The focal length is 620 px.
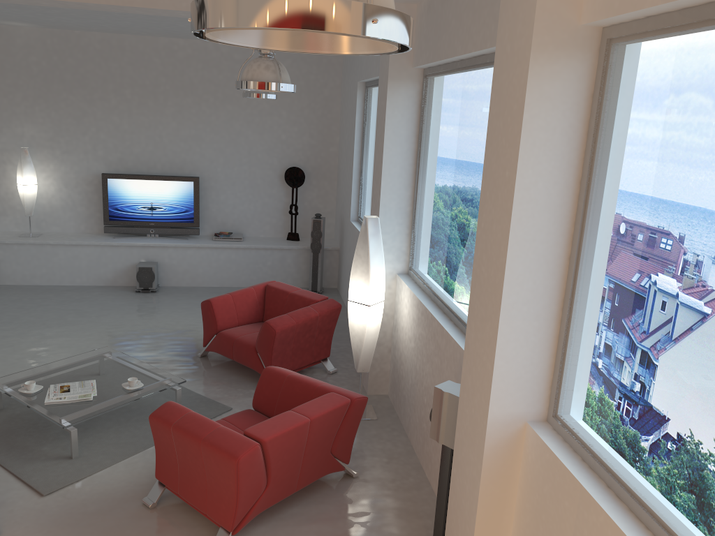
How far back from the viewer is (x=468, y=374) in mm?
3218

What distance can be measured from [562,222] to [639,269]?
49 cm

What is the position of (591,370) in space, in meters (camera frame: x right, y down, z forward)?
(1.01, 0.44, 2.66)

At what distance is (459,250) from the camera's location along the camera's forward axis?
14.3ft

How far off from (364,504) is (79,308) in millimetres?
5244

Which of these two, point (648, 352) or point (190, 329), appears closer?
point (648, 352)

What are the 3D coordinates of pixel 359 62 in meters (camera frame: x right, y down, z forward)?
(0.02, -2.60, 7.82)

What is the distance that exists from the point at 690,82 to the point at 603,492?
61.5 inches

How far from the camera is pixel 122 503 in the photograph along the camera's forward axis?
13.5ft

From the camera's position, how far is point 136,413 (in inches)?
208

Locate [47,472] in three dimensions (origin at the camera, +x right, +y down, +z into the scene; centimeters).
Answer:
(-219, 145, 439)

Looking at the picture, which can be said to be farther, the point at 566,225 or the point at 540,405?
the point at 540,405

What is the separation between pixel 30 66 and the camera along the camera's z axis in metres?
8.59

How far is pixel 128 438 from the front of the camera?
16.1 feet

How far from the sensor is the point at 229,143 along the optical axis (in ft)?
30.4

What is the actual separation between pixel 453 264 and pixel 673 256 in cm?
236

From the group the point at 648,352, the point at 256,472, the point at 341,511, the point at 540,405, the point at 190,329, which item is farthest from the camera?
the point at 190,329

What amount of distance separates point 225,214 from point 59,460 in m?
5.47

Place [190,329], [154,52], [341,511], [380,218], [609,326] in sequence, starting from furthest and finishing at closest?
[154,52] > [190,329] > [380,218] > [341,511] > [609,326]

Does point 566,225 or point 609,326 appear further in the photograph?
point 566,225

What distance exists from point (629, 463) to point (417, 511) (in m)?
2.13

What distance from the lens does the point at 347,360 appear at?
6714 mm

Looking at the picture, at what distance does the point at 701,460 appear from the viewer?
6.61ft
